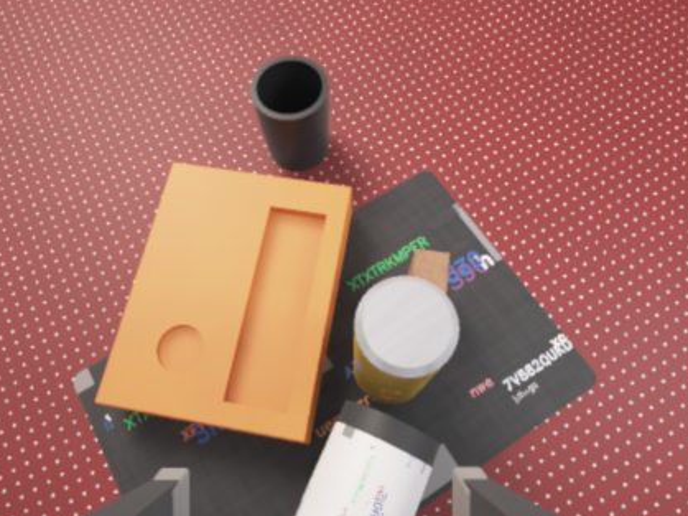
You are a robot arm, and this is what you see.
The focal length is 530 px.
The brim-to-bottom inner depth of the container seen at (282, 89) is 0.074m.
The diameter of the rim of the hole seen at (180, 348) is 0.033m.
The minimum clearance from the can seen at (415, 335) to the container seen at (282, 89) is 0.152m.
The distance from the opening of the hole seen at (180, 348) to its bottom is 0.006m.
